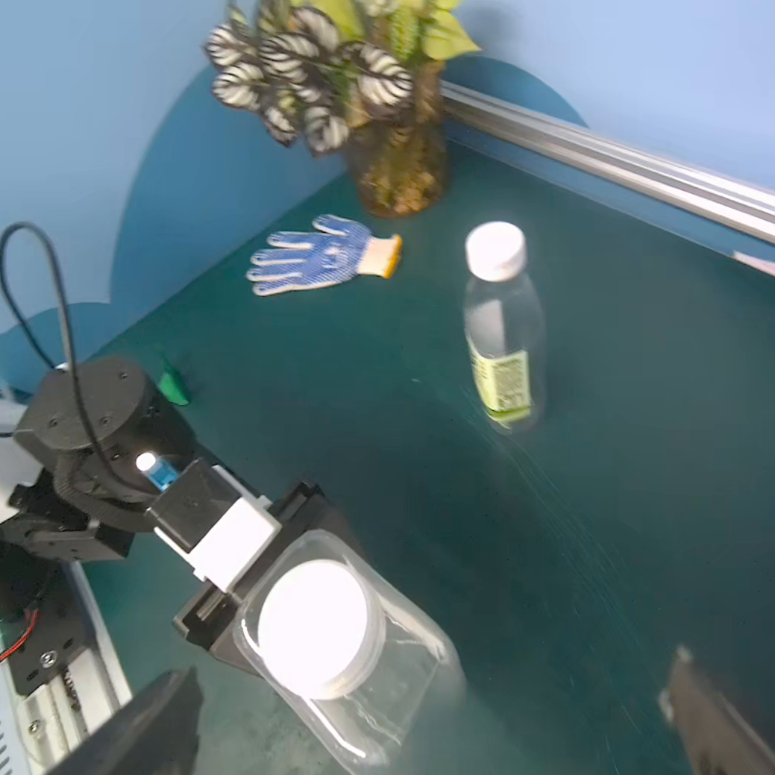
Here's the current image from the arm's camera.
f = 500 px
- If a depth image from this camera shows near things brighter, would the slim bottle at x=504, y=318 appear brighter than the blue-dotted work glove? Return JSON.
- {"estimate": "yes"}
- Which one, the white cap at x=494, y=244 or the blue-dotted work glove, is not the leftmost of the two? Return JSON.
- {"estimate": "the white cap"}
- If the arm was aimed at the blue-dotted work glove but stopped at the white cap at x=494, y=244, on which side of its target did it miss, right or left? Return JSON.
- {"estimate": "right"}
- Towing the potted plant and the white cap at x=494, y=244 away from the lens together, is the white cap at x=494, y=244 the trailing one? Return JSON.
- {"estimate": "yes"}
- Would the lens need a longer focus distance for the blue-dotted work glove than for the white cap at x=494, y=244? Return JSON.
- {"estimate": "yes"}
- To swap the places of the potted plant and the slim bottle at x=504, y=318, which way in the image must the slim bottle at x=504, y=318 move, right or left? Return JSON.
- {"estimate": "left"}
